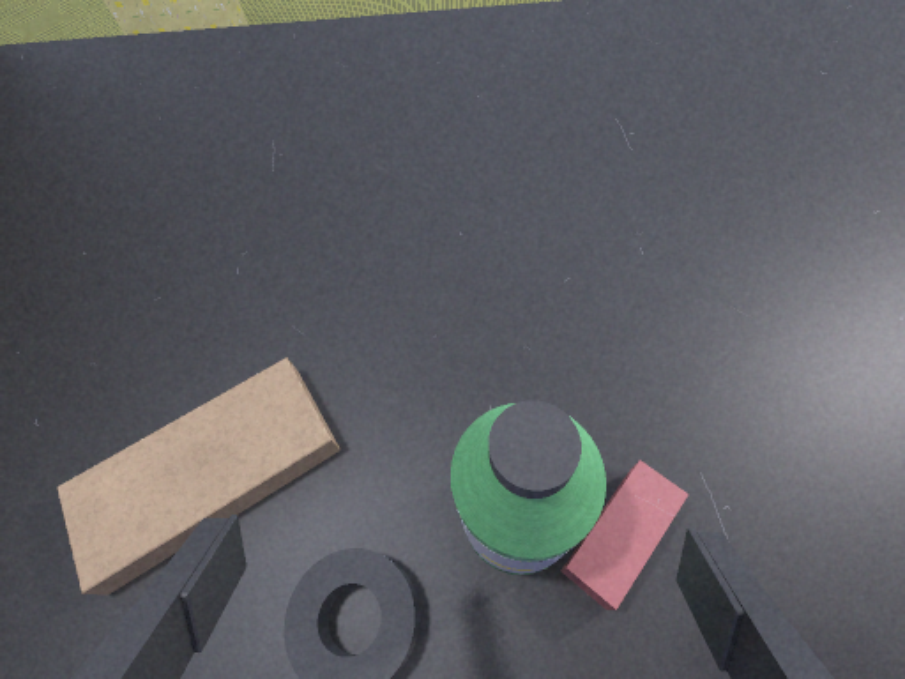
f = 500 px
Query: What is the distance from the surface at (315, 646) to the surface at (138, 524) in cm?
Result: 12.0 centimeters.
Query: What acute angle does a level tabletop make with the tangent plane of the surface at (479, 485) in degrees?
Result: 57°.
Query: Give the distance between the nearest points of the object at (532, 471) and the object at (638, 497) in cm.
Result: 0.4 centimeters.
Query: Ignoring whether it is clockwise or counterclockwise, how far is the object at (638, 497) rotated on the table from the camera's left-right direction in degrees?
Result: 50°.
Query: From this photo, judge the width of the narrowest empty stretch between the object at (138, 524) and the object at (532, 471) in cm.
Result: 8.2 centimeters.
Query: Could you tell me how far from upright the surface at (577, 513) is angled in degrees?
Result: 33°.
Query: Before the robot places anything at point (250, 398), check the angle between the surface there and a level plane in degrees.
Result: 0°.
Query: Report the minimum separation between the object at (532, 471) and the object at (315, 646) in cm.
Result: 3.7 centimeters.
